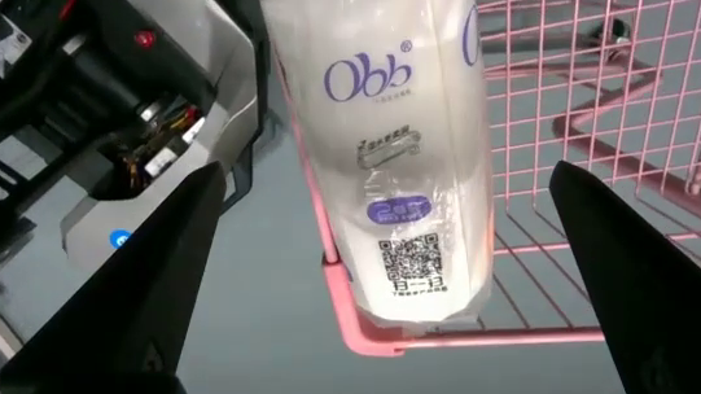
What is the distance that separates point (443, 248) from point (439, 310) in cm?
3.5

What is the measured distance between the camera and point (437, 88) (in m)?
0.155

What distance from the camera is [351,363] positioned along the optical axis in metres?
1.141

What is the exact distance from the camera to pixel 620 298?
0.089 m

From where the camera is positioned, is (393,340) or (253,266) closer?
(393,340)

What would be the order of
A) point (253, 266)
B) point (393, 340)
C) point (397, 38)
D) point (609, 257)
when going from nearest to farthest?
point (609, 257) < point (397, 38) < point (393, 340) < point (253, 266)

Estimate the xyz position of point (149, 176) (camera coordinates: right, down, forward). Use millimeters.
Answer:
(-376, -37, 800)

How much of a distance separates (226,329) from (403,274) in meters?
0.997

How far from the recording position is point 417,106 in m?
0.158

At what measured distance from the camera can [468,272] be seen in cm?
20.0

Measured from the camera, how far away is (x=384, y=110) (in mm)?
159

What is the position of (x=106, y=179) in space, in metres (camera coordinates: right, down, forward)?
(-0.472, -0.034, 0.827)

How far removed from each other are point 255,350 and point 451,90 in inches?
43.37

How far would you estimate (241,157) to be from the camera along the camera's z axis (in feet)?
2.267

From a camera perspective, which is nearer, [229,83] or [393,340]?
[393,340]

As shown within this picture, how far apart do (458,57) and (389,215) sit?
68mm

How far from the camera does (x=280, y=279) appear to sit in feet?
3.202

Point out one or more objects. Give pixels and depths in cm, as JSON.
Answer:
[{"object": "white wrapped pack", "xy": [385, 127], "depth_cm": 16.2}]
